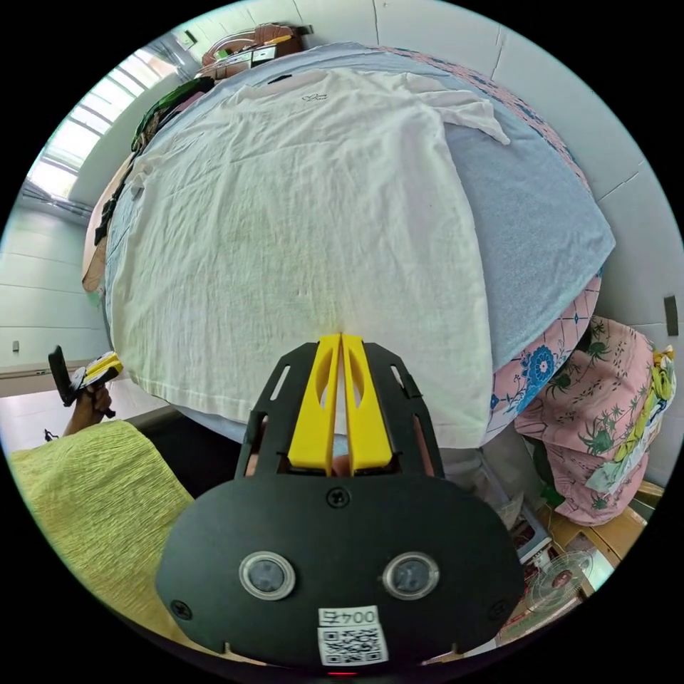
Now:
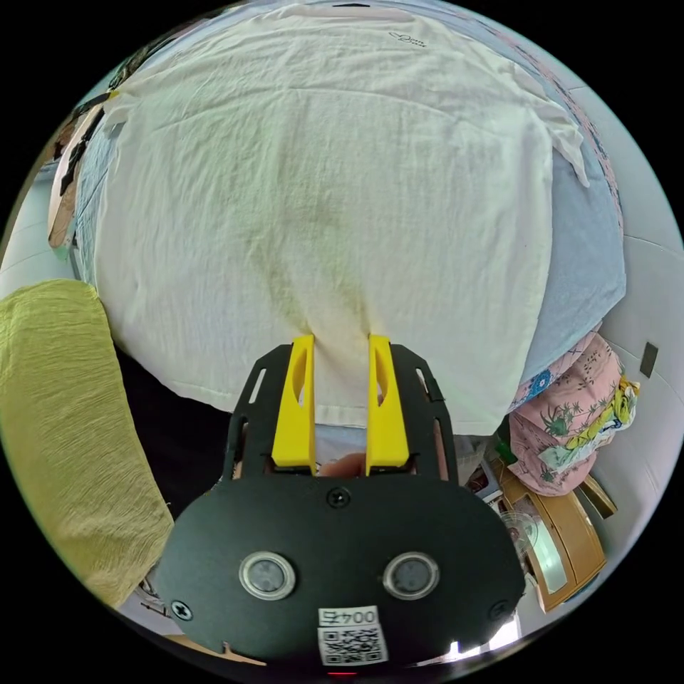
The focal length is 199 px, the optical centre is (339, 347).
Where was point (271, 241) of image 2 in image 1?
[210, 261]
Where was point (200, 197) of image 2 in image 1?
[178, 242]
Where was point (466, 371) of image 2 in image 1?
[396, 348]
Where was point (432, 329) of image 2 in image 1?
[334, 303]
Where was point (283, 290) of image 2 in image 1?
[214, 293]
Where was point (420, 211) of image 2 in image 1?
[305, 212]
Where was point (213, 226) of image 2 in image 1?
[182, 259]
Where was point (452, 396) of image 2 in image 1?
hidden
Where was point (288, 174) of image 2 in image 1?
[223, 217]
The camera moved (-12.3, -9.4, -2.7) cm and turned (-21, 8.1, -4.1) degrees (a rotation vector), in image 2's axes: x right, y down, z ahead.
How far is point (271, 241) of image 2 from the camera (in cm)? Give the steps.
In image 1: (210, 261)
Lens distortion: too large to triangulate
Depth ≈ 16.1 cm
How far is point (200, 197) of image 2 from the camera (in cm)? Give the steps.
In image 1: (178, 242)
Lens distortion: too large to triangulate
Depth ≈ 14.0 cm
